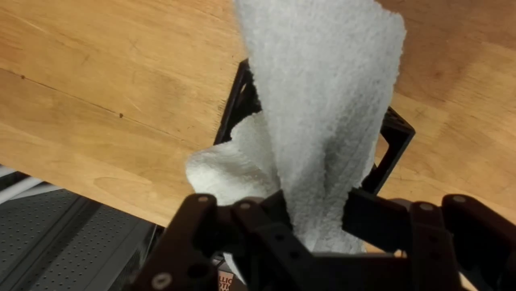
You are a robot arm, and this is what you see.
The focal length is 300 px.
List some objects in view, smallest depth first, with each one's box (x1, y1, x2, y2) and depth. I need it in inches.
gray perforated metal panel: [19, 202, 140, 291]; 38.6 in
gray perforated metal panel: [0, 190, 77, 275]; 39.3 in

